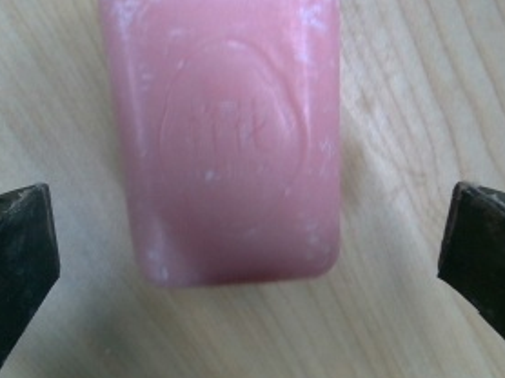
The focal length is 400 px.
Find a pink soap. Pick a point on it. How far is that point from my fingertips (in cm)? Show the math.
Where the fingertips would meet: at (257, 208), depth ≈ 11.2 cm
Pink soap: at (222, 33), depth ≈ 8.0 cm
Ahead = object depth - fingertip depth = 8.0 - 11.2 = -3.2 cm
Right of the fingertips ≈ -1.0 cm
Down from the fingertips ≈ -3.7 cm
Total distance = sqrt(ahead^2 + right^2 + down^2) = sqrt((-3.2)^2 + (-1.0)^2 + (-3.7)^2) = 5.0 cm
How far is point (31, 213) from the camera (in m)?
0.079
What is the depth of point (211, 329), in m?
0.134
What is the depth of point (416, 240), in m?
0.127
